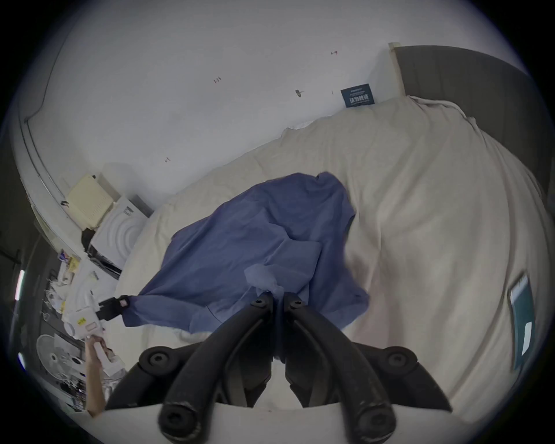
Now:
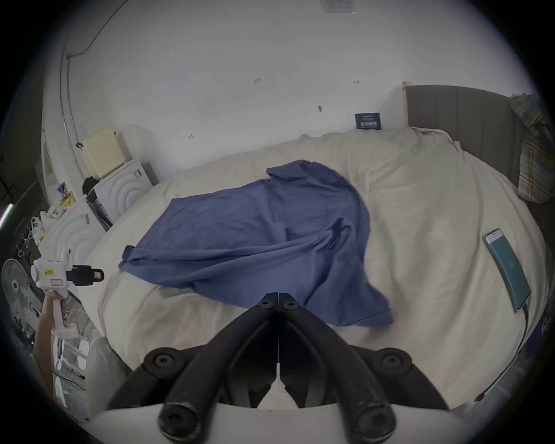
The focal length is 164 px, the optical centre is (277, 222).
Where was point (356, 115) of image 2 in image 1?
[343, 92]
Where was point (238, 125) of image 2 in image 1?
[212, 135]
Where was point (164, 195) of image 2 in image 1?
[157, 238]
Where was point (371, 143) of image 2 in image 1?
[371, 133]
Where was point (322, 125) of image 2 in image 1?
[306, 112]
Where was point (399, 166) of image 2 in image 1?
[417, 180]
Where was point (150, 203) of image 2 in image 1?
[147, 248]
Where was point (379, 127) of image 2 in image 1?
[372, 101]
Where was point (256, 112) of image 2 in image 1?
[227, 116]
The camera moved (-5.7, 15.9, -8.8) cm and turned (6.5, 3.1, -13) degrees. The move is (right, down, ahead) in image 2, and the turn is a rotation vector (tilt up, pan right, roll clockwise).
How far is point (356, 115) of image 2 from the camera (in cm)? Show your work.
Match in image 1: (343, 92)
Lens distortion: too large to triangulate
Depth by eye: about 83.2 cm
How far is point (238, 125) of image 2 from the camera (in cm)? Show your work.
Match in image 1: (212, 135)
Lens distortion: too large to triangulate
Depth by eye: about 99.1 cm
